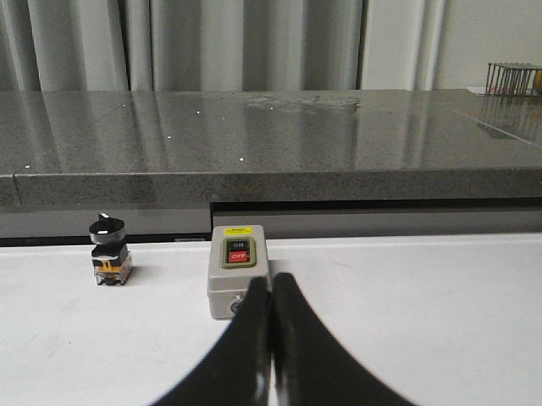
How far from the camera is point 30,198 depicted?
49.7cm

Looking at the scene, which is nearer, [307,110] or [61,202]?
[61,202]

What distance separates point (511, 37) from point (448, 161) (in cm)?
77.9

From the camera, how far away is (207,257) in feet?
1.654

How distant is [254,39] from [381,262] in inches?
30.64

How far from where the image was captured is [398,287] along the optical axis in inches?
17.76

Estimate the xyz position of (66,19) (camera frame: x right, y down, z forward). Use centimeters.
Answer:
(-49.5, -42.5, 103.1)

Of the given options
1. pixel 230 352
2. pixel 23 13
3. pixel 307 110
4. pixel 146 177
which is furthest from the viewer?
pixel 23 13

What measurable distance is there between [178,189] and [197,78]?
69.7cm

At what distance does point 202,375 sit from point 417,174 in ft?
1.601

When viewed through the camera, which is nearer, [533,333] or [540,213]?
[533,333]

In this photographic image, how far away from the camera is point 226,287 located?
0.384 metres

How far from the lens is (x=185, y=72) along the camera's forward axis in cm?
110.7

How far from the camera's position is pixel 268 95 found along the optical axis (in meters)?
1.044

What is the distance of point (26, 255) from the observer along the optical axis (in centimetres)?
50.4

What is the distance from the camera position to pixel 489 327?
1.290 ft

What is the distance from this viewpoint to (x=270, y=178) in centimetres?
50.6

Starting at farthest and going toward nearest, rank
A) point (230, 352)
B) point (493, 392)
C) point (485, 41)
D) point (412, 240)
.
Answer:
point (485, 41)
point (412, 240)
point (493, 392)
point (230, 352)

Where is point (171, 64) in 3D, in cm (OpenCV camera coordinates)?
(-24.7, -32.8, 107.0)

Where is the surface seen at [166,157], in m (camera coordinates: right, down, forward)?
(-0.136, -0.047, 0.557)

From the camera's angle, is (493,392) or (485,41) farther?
(485,41)

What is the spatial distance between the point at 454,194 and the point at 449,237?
6.5cm

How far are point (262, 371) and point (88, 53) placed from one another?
3.706ft
